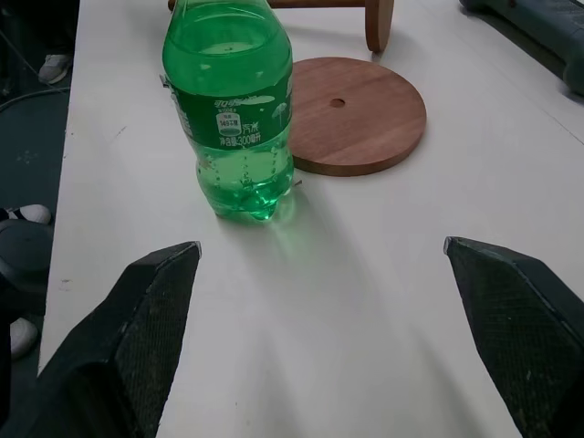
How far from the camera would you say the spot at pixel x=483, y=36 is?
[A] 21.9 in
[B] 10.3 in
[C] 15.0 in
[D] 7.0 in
C
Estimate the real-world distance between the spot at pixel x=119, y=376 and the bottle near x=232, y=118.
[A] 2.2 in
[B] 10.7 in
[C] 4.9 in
C
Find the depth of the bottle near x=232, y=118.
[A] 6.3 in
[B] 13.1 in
A
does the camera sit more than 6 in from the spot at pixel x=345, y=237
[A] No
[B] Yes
B
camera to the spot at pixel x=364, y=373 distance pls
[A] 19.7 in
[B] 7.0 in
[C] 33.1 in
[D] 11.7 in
B
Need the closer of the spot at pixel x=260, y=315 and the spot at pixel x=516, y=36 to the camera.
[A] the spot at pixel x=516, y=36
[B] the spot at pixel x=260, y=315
B
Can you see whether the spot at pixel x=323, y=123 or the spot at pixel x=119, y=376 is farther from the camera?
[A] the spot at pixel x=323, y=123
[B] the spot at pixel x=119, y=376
A
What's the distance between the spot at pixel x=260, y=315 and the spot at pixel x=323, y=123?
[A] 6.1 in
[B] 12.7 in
A
